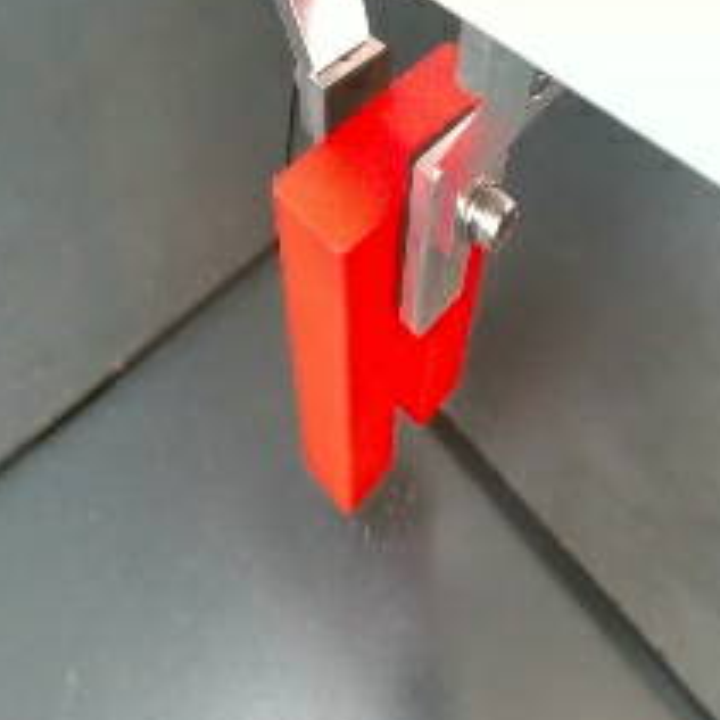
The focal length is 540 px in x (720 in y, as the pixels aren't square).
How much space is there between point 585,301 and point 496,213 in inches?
4.71

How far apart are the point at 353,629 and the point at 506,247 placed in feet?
0.449

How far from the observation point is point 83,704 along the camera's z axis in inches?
8.09

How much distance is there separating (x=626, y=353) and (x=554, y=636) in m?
0.088

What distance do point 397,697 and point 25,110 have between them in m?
0.253

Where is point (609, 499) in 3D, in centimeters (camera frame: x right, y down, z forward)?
(9.6, 4.1, 20.7)

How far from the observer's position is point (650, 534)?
0.653 feet

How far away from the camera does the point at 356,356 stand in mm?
145

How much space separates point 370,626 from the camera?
0.709 feet

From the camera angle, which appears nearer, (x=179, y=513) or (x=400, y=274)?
(x=400, y=274)

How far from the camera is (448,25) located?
241mm

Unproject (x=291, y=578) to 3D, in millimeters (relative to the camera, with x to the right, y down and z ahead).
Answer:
(-29, 70, 226)

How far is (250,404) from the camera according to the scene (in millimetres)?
265

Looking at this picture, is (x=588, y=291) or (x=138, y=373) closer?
(x=588, y=291)

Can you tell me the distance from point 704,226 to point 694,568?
0.092m

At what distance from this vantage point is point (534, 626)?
8.41 inches

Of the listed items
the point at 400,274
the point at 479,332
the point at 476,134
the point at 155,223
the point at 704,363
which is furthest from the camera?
the point at 155,223

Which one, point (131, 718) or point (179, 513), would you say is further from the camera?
point (179, 513)

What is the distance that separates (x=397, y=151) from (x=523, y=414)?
127 mm

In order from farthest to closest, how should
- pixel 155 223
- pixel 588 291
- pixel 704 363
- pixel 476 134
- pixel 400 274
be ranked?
pixel 155 223, pixel 588 291, pixel 704 363, pixel 400 274, pixel 476 134

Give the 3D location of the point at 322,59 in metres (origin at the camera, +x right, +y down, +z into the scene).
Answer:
(-0.009, -0.057, 0.134)

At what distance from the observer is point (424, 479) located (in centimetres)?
24.4

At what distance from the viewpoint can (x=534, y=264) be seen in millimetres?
226
